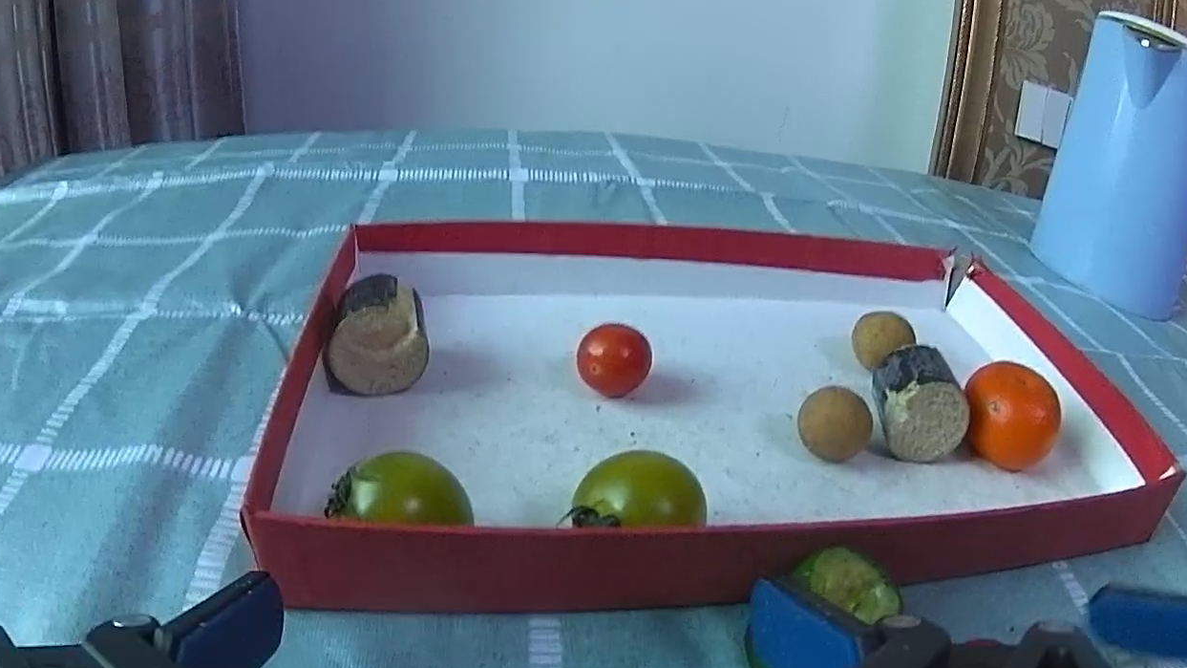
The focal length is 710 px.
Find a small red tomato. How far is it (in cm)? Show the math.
Location: (614, 358)
Edge pixels: (583, 338), (644, 379)
Size in pixels = √((644 − 583)² + (379 − 338)²) = 73 px
Actual size ≈ 2.6 cm
Distance from the camera = focal length × actual size / size in pixels = 710 × 2.6 / 73 = 25.3 cm
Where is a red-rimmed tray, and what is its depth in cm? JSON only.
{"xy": [747, 319], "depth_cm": 31.3}
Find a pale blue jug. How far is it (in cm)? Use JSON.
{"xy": [1097, 233], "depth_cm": 40.5}
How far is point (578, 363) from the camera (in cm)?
24.9
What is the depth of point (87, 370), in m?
0.260
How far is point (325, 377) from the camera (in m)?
0.244
